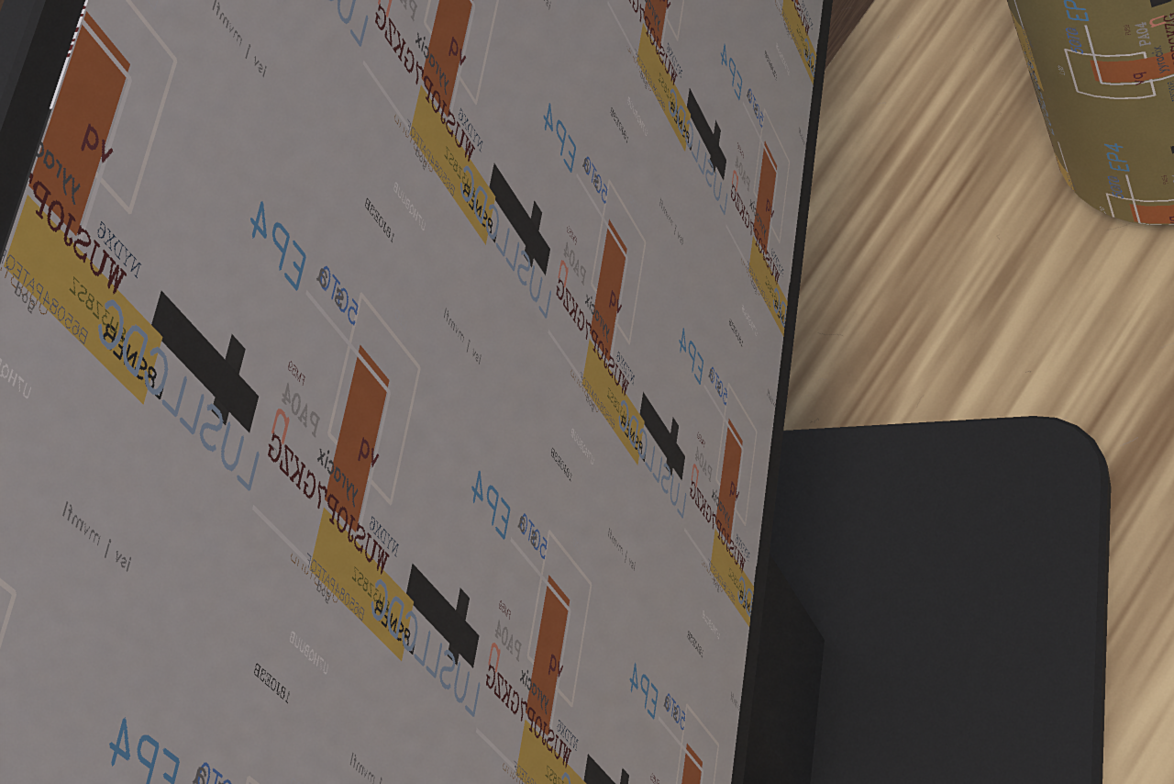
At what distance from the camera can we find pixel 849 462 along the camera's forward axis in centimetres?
75.6

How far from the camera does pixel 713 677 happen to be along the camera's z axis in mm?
589

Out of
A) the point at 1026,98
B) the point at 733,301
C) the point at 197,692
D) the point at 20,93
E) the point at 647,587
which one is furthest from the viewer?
the point at 1026,98

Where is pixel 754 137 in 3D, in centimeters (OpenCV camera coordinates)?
(5.0, -7.6, 65.4)

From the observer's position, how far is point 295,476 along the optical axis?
38.9 cm

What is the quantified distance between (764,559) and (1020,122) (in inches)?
10.16

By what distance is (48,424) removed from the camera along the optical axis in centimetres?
32.3

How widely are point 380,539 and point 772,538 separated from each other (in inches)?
13.80

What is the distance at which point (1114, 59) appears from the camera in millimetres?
695

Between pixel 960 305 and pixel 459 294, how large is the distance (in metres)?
0.366

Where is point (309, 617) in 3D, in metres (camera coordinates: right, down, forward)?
(-0.049, 0.040, 0.391)

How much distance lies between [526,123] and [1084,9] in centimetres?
25.5

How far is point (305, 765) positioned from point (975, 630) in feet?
1.197

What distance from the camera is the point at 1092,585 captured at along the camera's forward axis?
700 mm

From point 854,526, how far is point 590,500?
0.801ft

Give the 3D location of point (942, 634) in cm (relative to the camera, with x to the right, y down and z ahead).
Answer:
(11.5, 7.8, 71.0)

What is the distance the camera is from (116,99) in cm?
34.5

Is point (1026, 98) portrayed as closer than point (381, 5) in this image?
No

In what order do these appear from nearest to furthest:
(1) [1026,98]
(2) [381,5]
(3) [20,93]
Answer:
(3) [20,93] → (2) [381,5] → (1) [1026,98]

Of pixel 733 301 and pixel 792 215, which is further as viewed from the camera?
pixel 792 215

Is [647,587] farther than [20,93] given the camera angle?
Yes

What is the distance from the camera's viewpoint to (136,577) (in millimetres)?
342

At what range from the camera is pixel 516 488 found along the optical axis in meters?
0.478
